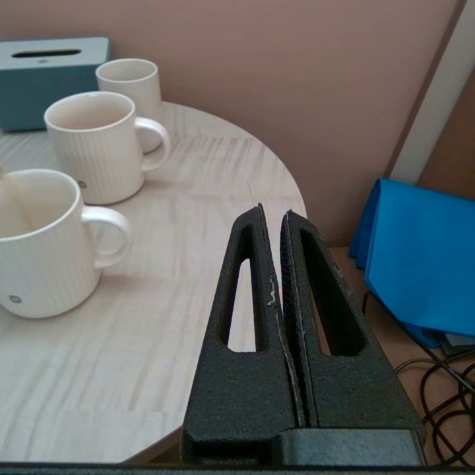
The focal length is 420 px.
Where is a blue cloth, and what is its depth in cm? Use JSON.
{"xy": [446, 249], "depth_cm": 69.9}
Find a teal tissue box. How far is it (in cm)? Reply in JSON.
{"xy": [39, 71], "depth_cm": 55.3}
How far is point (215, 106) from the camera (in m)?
0.73
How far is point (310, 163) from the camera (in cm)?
82.0
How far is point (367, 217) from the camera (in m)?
0.77
